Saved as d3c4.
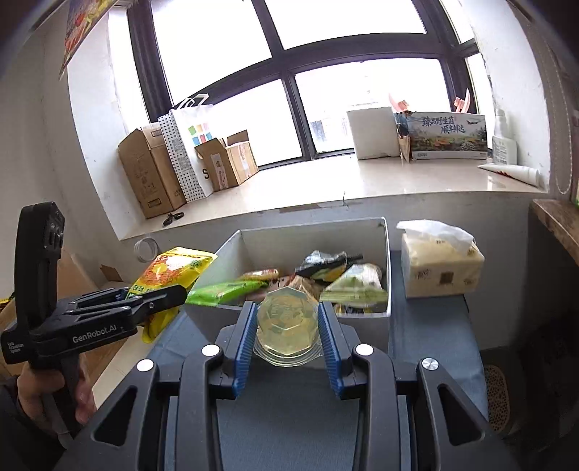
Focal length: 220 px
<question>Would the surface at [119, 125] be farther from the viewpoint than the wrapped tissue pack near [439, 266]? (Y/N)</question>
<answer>Y</answer>
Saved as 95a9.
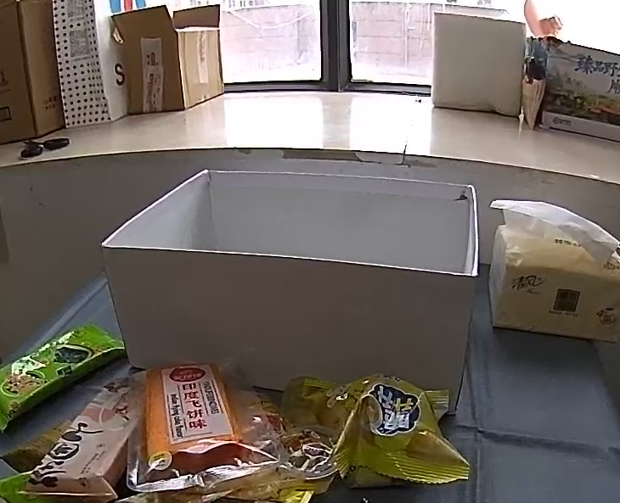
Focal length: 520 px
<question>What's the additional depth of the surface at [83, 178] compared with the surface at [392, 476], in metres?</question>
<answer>0.404</answer>
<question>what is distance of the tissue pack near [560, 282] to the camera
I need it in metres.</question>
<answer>0.446</answer>
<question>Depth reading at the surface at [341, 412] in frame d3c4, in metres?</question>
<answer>0.211</answer>
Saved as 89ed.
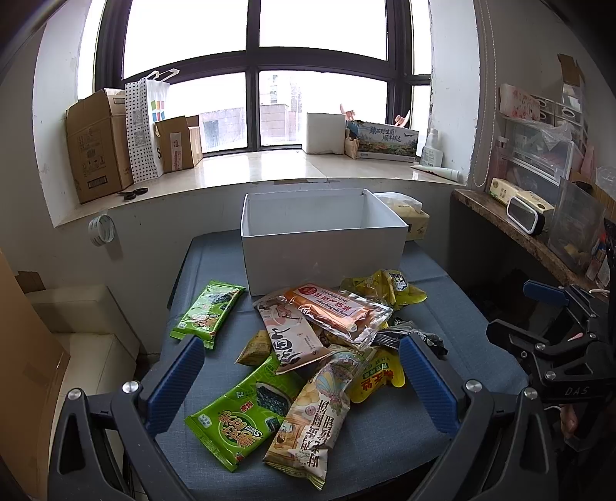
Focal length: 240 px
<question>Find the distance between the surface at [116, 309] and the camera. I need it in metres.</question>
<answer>0.655</answer>
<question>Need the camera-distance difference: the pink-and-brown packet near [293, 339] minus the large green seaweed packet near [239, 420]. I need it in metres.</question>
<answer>0.071</answer>
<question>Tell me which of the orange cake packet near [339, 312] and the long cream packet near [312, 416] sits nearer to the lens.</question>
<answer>long cream packet</answer>
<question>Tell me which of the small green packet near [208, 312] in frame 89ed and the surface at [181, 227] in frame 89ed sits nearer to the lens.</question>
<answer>small green packet near [208, 312] in frame 89ed</answer>
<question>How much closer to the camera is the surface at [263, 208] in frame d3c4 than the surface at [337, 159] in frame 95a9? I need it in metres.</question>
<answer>0.104</answer>
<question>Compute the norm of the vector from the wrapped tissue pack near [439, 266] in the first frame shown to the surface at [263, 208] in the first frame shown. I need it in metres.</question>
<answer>0.382</answer>
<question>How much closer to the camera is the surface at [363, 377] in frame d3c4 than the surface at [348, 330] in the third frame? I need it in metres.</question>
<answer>0.204</answer>
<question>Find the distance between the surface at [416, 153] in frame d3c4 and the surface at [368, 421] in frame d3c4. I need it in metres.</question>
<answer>0.730</answer>
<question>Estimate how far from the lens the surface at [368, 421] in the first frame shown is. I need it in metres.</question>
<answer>0.043</answer>
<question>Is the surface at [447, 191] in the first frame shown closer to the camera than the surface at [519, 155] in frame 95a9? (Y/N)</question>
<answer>Y</answer>
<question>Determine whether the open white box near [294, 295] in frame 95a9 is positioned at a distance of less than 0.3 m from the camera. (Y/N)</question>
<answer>N</answer>
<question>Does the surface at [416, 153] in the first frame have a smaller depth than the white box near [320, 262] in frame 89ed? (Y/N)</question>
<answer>N</answer>
